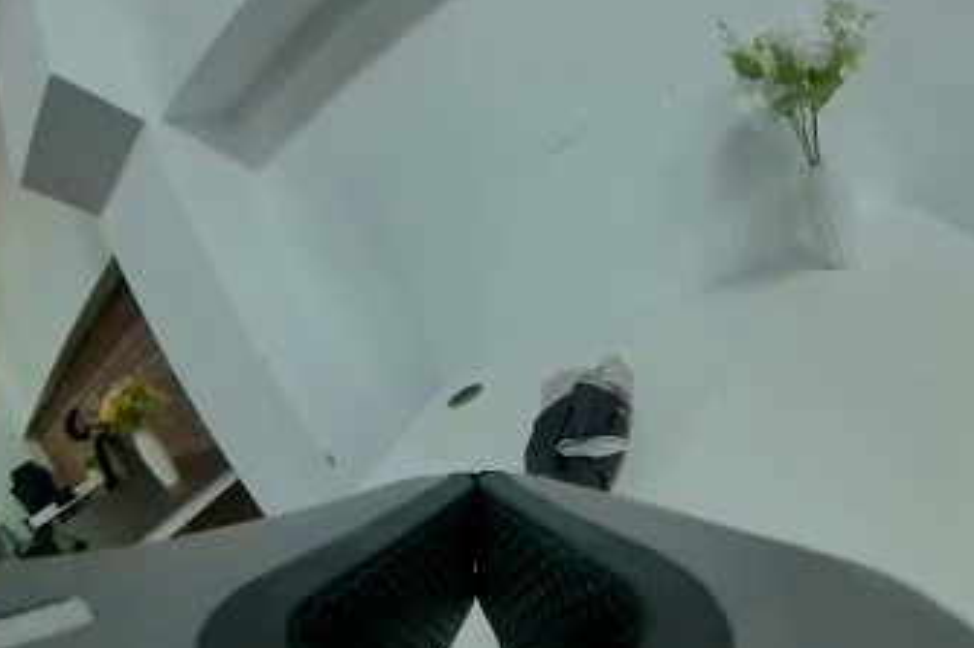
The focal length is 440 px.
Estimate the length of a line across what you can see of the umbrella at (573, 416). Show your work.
Actual span ~ 7.9 cm
Endpoints: (543, 409), (630, 429)
Span in the image = sqrt((630 - 543)**2 + (429 - 409)**2) = 89 px
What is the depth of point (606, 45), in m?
0.54
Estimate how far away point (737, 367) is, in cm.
39.2
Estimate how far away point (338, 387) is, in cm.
83.3
